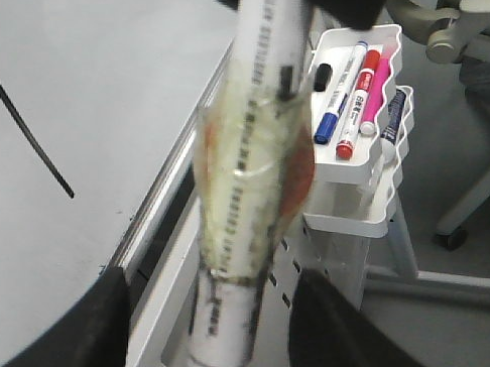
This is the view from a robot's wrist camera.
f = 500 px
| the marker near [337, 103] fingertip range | 41.3 cm |
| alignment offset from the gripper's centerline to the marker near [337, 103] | right: 13.2 cm / down: 4.8 cm |
